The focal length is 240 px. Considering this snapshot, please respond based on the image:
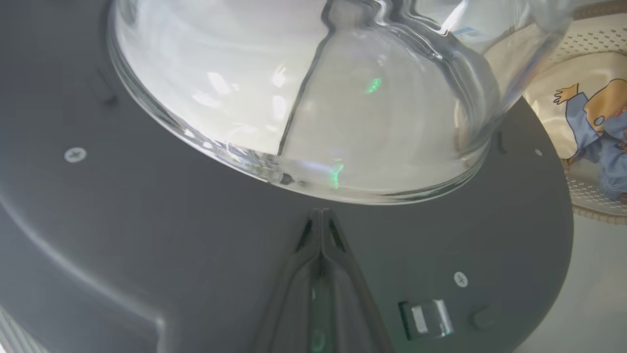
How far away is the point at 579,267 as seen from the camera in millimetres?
373

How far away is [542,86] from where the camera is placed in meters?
0.371
